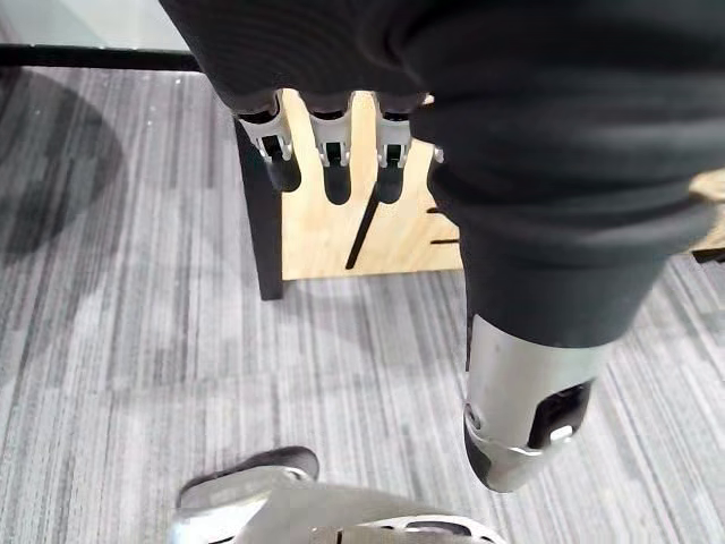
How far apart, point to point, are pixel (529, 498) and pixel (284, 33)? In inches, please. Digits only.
30.3
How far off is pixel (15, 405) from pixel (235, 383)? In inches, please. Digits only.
11.8
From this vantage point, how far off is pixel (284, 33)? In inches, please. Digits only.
2.7
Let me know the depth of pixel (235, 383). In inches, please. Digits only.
22.9
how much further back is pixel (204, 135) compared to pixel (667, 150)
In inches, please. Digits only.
29.6
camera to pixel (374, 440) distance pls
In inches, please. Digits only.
23.8
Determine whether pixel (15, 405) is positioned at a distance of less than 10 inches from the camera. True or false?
false
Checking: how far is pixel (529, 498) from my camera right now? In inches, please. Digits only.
24.5
